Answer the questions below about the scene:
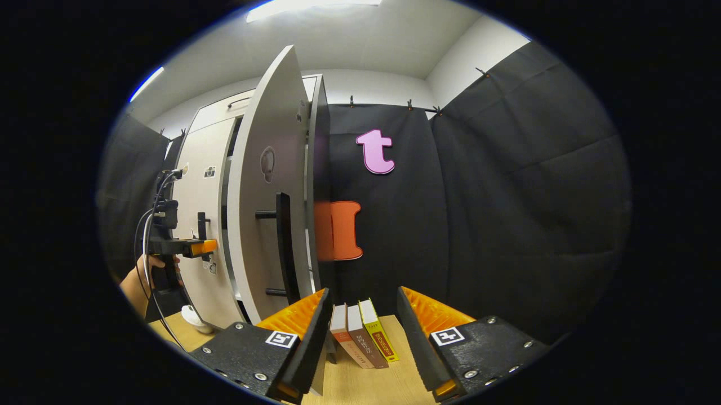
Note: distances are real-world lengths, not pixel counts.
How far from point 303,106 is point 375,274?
833 mm

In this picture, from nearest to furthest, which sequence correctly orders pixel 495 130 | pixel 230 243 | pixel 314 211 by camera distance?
1. pixel 230 243
2. pixel 314 211
3. pixel 495 130

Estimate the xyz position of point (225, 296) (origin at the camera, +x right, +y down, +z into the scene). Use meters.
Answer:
(-0.445, 0.333, 0.392)

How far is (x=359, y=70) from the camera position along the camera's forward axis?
1579 mm

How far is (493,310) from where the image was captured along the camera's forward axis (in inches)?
21.67

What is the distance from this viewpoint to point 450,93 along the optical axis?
1.390 metres

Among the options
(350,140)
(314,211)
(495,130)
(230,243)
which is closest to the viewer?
(230,243)

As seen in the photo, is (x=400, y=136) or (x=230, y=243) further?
(x=400, y=136)

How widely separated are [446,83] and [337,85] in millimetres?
1228

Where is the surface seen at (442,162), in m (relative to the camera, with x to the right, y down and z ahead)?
(0.482, -0.303, 0.971)

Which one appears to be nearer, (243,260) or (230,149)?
(243,260)

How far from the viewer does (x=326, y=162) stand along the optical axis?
2.144 feet

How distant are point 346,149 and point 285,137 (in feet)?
2.184

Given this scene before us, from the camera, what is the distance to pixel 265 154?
19.3 cm

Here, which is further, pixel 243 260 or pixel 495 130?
pixel 495 130

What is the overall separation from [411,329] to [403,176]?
2.920 feet

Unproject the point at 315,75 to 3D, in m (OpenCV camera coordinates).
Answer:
(-0.160, -0.515, 0.446)

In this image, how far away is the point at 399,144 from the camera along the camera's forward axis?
944mm

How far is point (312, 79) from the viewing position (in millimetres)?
440

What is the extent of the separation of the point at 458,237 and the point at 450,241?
54mm

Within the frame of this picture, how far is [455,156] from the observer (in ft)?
2.921

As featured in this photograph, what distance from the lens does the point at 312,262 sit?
381 mm

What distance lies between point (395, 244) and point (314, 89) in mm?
815
